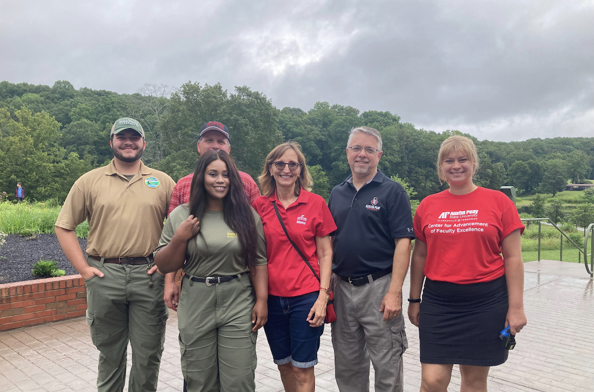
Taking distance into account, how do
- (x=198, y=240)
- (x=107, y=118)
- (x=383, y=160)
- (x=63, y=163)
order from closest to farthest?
(x=198, y=240)
(x=63, y=163)
(x=107, y=118)
(x=383, y=160)

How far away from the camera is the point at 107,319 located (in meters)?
2.95

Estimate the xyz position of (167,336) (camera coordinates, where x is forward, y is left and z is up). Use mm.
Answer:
(5152, 1555, -1688)

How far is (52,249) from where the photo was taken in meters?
8.12

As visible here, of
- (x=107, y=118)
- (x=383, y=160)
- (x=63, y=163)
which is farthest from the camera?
(x=383, y=160)

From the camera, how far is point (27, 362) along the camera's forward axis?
4.23 metres

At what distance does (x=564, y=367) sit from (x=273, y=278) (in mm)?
3471

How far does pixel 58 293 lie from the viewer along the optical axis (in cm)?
558

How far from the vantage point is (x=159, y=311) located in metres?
3.02

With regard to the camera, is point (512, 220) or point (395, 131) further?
point (395, 131)

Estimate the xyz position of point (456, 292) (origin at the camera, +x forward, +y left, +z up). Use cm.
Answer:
(261, -97, -58)

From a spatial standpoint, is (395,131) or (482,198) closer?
(482,198)

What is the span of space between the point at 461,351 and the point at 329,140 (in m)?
68.1

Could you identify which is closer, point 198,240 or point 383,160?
point 198,240

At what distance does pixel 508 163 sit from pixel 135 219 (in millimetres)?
81464

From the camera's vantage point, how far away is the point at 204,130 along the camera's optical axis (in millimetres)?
3334

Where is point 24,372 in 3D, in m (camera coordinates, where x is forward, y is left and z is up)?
(4.00, 2.54, -1.64)

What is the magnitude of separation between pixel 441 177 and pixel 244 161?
134 ft

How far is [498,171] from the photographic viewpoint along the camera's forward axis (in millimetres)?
64688

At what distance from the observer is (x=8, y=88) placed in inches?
2146

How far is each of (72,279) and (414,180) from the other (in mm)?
60786

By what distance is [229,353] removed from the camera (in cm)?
256

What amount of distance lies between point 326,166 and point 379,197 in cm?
6431
